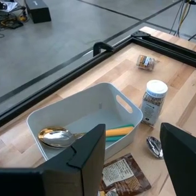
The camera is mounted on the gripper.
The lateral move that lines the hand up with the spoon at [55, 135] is 13.8 cm to the left.
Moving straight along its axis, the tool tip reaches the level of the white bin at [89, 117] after 29.6 cm.
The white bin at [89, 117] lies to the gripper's left.
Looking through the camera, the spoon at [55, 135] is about 35.8 cm away.
